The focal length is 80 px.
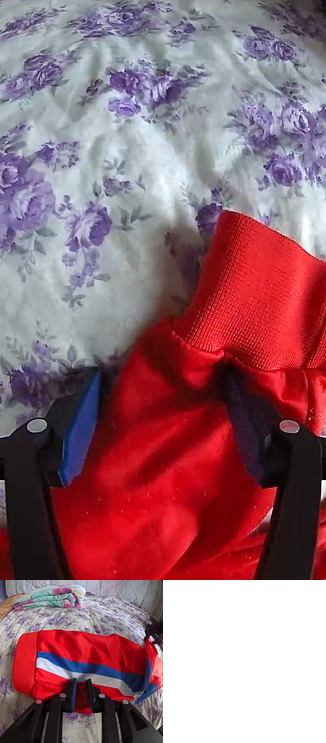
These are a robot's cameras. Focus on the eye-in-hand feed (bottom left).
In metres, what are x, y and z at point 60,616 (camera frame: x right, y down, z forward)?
(-0.076, -0.160, 0.236)

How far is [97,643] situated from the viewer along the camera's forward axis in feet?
0.479

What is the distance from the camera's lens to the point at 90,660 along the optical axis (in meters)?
0.133

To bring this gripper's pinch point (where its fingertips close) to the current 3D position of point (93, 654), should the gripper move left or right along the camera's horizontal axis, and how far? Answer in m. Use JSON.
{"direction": "right", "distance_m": 0.021}

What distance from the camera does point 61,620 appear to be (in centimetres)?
22.2

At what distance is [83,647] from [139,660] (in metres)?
0.179

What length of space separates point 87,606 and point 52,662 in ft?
1.507

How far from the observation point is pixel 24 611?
261 mm

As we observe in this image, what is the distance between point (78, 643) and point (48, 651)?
0.051 m

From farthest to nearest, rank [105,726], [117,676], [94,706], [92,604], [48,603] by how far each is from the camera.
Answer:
[92,604] → [48,603] → [117,676] → [94,706] → [105,726]

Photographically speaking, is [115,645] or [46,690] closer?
[46,690]

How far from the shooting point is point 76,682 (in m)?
0.111

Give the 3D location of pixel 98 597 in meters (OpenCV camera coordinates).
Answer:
(0.157, -0.582, 0.511)

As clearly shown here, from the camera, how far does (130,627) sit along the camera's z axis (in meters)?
0.338

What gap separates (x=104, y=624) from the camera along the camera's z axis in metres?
0.281

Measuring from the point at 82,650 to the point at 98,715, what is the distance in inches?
4.25

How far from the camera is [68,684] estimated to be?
0.107 metres

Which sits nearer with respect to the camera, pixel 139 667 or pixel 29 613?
pixel 139 667

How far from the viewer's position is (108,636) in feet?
0.648

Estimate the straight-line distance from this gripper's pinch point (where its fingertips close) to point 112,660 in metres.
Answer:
0.080

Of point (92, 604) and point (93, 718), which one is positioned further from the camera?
point (92, 604)

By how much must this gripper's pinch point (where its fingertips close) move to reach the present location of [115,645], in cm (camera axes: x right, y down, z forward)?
(8.4, -7.6, 4.4)

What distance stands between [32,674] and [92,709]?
0.264 feet

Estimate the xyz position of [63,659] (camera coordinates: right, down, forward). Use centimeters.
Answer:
(-2.7, -0.3, 11.1)

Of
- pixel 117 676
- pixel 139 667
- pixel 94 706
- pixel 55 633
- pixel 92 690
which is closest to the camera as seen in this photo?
pixel 94 706

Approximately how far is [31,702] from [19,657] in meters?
0.070

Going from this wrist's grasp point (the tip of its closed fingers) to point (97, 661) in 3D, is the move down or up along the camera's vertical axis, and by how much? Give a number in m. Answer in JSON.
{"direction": "up", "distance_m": 0.036}
